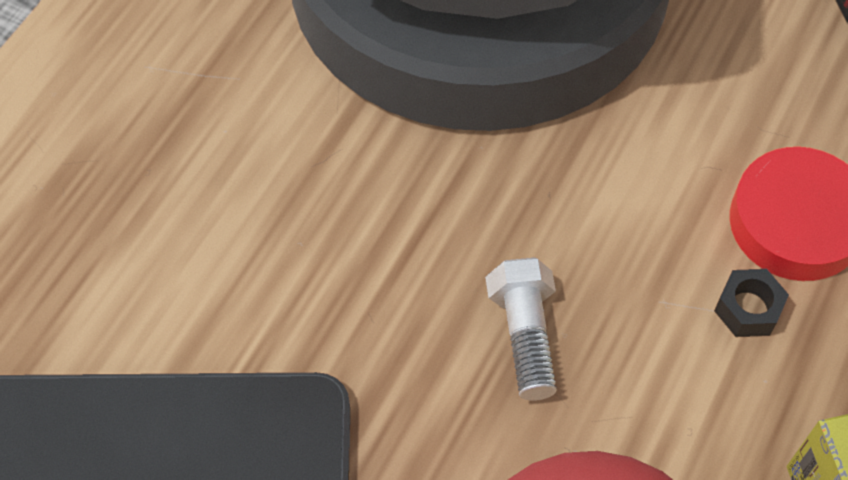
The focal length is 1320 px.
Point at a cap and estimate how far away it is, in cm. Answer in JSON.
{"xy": [793, 213], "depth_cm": 43.1}
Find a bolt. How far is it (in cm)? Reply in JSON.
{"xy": [526, 321], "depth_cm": 41.0}
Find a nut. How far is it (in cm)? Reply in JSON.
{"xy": [757, 287], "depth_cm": 42.6}
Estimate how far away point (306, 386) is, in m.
0.407
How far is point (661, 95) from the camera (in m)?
0.469
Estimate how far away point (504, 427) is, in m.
0.409
